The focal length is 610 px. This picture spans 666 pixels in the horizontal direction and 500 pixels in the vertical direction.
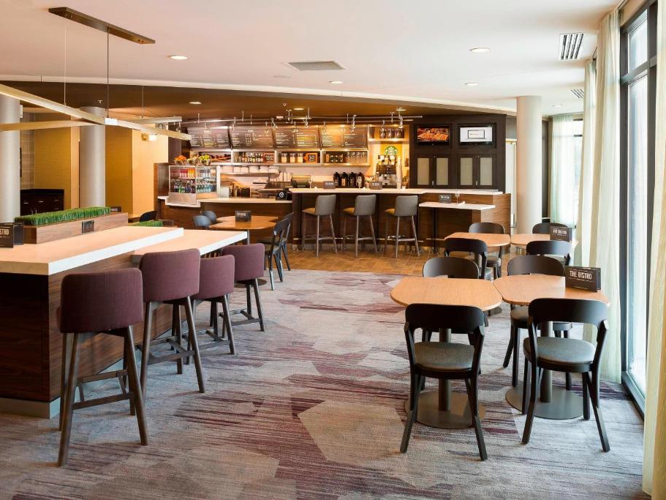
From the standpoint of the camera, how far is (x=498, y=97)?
1065 cm

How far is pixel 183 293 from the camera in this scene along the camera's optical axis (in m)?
4.11

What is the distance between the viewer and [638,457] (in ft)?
10.8

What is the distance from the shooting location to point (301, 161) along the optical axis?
45.5 feet

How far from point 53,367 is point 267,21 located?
11.2 ft

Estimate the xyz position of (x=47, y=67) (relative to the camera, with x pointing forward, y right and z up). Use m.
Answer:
(8.03, -3.74, 2.39)

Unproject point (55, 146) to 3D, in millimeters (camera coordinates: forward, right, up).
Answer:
(13862, -6289, 2334)

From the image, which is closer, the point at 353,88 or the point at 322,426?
the point at 322,426

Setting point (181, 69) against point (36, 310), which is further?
point (181, 69)

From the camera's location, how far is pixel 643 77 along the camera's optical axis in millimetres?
4297

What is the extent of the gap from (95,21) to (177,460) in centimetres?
402

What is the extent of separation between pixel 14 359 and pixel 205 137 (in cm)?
1070

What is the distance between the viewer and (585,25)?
5518 millimetres

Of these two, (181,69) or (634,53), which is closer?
(634,53)

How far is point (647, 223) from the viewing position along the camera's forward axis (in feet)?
13.7

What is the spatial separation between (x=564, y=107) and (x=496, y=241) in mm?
7517

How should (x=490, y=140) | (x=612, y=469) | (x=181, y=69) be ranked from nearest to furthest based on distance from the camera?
(x=612, y=469) → (x=181, y=69) → (x=490, y=140)

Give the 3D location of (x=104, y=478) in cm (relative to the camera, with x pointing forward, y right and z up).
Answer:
(307, -115, -115)

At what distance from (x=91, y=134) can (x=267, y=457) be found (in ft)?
28.7

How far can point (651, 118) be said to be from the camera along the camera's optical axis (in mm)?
3917

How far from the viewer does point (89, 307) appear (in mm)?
3272

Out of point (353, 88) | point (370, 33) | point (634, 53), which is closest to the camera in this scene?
point (634, 53)

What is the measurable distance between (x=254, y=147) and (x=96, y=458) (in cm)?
1110
